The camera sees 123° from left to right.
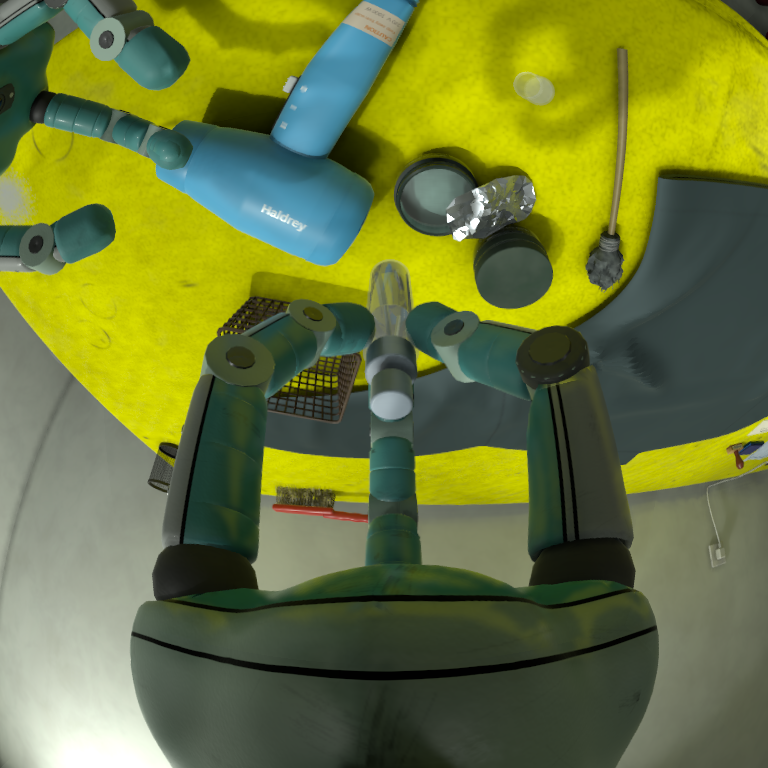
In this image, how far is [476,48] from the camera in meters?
0.153

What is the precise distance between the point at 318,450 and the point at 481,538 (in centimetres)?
59.1

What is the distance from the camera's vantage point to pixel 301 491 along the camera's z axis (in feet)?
2.760

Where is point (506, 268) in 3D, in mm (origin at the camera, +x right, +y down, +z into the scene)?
(96, -91, 260)

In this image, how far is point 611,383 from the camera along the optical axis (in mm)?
404

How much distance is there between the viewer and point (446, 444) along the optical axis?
564mm

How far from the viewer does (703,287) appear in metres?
0.260

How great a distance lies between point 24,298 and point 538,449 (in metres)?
0.644

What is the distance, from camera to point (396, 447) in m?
0.131

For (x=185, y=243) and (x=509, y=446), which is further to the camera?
(x=509, y=446)

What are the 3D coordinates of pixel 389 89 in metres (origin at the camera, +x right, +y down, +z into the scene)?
(0.004, -0.199, 0.184)

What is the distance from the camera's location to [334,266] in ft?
1.034

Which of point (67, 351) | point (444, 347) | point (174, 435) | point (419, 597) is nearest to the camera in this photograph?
point (419, 597)

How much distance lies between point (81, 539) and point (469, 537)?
4.431 feet

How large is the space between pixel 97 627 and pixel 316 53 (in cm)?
146.2

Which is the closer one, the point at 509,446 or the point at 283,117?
the point at 283,117

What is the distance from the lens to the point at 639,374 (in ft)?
1.176

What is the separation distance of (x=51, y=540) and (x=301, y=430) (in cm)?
132.3

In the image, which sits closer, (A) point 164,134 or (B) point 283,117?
(A) point 164,134

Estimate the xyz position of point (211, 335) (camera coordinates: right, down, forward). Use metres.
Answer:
(-0.211, -0.059, 0.399)

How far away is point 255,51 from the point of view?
155mm

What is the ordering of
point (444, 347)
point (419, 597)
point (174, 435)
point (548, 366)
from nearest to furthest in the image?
point (419, 597) < point (548, 366) < point (444, 347) < point (174, 435)

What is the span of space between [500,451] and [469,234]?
46.3 centimetres
